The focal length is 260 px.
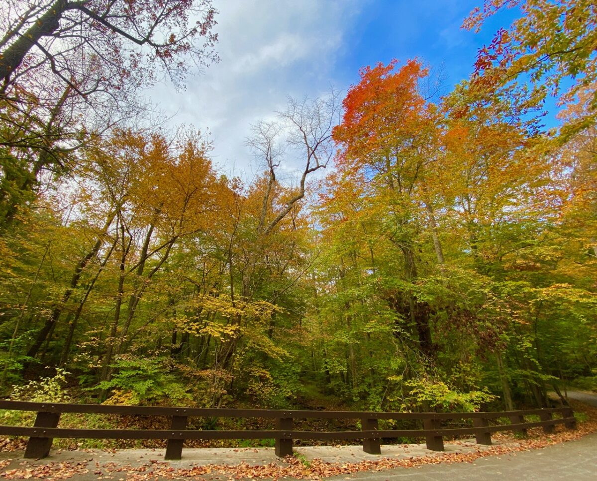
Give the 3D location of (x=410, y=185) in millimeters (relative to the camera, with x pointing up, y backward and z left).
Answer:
(2266, -10688, -4583)

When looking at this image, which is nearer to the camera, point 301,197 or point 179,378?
point 179,378

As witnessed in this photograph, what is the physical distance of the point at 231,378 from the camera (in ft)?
26.3

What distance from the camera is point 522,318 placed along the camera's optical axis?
9844 millimetres

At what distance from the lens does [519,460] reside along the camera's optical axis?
18.1 ft

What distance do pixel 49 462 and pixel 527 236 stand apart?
44.9ft

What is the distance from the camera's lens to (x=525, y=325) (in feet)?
37.1

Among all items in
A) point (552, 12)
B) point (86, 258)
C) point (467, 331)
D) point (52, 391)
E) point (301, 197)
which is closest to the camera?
point (552, 12)

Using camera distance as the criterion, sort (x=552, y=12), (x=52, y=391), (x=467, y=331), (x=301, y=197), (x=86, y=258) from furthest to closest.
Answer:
1. (x=301, y=197)
2. (x=86, y=258)
3. (x=467, y=331)
4. (x=52, y=391)
5. (x=552, y=12)

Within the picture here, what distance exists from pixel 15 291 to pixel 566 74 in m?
16.3

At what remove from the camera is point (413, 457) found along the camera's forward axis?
5059 mm

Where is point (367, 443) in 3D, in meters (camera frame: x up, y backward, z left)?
(-3.94, -5.07, -1.33)

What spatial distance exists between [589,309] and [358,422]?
9.82 meters

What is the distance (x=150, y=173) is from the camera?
967 centimetres

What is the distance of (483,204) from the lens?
10.4m

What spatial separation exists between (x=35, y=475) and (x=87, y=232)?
8.83 metres

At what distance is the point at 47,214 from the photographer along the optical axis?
40.2 ft

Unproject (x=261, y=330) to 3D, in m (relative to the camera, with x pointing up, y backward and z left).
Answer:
(-2.86, -8.33, 1.16)

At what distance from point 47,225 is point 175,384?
745cm

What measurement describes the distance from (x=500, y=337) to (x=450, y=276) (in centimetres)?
242

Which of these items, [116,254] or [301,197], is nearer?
[116,254]

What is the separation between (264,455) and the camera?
427 centimetres
